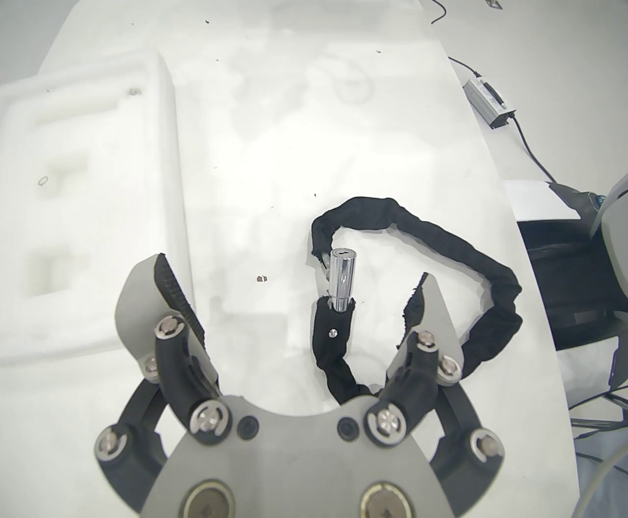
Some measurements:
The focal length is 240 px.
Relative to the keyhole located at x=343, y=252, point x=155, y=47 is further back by thirteen centimetres.
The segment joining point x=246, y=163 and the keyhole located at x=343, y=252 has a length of sixteen centimetres.
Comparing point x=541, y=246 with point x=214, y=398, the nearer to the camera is point x=214, y=398.
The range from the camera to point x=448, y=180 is twenty-seven centimetres.
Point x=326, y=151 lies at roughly twenty-seven centimetres from the camera.
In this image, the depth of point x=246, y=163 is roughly twenty-five centimetres.
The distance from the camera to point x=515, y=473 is eighteen centimetres.
